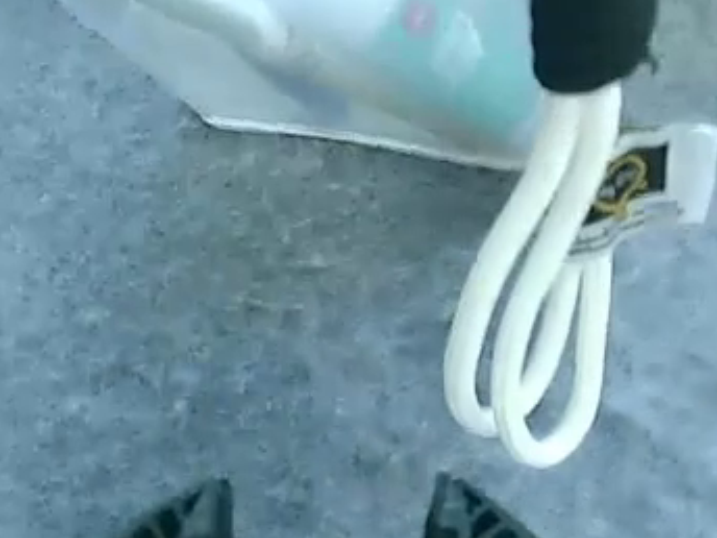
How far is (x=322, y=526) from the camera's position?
0.23 meters

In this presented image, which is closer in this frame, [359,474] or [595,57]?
[595,57]

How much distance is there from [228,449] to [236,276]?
53 mm

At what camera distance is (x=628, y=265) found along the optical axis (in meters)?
0.25

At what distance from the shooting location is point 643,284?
0.814ft

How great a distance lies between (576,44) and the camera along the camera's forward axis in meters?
0.13

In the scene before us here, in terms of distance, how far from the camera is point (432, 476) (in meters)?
0.23

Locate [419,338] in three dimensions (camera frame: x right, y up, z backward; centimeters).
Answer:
(1.6, -1.9, -25.0)

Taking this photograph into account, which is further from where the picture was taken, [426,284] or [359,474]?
[426,284]

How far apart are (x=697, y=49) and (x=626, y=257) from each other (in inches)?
2.90

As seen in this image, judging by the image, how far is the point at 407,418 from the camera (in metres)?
0.24

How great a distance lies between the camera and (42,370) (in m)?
0.26

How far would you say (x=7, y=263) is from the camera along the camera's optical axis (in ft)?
0.94

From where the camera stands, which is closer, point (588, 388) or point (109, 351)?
point (588, 388)

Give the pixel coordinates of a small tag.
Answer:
(663, 184)

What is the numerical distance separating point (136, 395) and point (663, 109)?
0.17 metres

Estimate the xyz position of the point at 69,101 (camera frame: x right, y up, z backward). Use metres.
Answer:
(-0.097, 0.056, -0.315)

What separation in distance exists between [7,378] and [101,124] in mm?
92
